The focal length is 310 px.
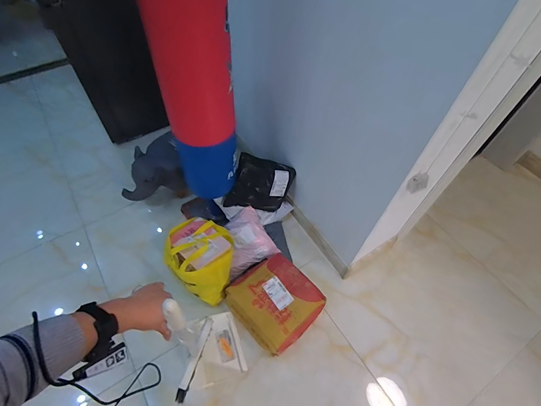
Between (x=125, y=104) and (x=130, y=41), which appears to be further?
(x=125, y=104)

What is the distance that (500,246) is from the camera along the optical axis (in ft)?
5.333

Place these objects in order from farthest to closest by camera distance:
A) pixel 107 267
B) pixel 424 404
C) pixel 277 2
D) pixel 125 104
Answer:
1. pixel 125 104
2. pixel 107 267
3. pixel 277 2
4. pixel 424 404

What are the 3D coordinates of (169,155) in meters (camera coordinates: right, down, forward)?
(-0.531, -0.246, 1.575)

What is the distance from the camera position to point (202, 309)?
1333mm

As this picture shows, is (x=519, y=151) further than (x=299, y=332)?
Yes

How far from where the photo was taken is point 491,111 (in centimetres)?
89.3

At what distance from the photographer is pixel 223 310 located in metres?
1.322

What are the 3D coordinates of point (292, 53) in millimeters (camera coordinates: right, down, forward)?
(100, -697, 1430)

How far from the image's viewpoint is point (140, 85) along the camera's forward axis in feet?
5.782

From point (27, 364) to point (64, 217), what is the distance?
1540 millimetres

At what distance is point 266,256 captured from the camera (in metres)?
1.441

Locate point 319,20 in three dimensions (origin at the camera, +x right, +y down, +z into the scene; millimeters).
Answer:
(208, -791, 1327)

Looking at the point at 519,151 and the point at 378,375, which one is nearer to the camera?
the point at 378,375

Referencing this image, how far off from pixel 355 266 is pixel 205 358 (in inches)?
31.03

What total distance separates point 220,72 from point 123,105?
46.09 inches

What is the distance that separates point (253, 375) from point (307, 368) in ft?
0.714

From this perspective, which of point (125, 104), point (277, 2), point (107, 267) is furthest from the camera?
point (125, 104)

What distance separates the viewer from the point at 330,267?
4.829 feet

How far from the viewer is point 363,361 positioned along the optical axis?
131.7cm

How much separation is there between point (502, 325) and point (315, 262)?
805mm

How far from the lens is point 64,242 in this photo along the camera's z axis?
1.583m

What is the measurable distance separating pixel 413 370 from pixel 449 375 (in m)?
0.148
